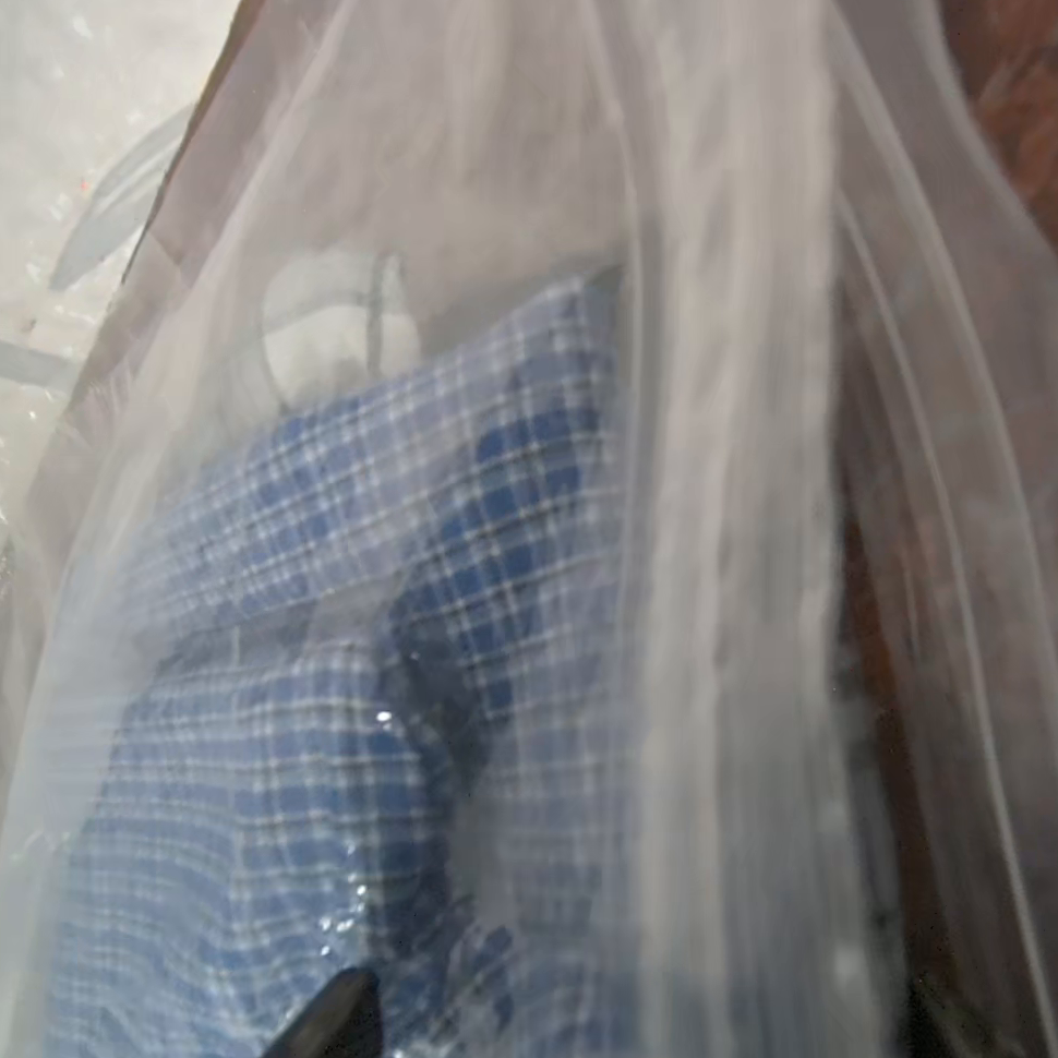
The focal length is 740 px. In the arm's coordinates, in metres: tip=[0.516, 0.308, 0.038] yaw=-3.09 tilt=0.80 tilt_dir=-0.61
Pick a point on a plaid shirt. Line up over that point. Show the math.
Plaid shirt: pixel (359, 804)
Where the gripper would land: (735, 934)
Error right in the image ~ -0.034 m
Error up in the image ~ 0.022 m
Image right, in the arm's axes = (cos(yaw), sin(yaw)) = (cos(-3.09), sin(-3.09)) = (-0.999, -0.052)
Image up, in the arm's axes = (-sin(yaw), cos(yaw)) = (0.052, -0.999)
Move = error right * image right + error up * image up = -0.034 * (-0.999, -0.052) + 0.022 * (0.052, -0.999) = (0.035, -0.020) m
Goal = tip + move = (0.516, 0.308) + (0.035, -0.020) = (0.551, 0.288) m
Length of the move = sqrt(0.035**2 + (-0.020)**2) = 0.040 m
Lined up to begin with (within 0.02 m)? 0.040 >= 0.02, so no
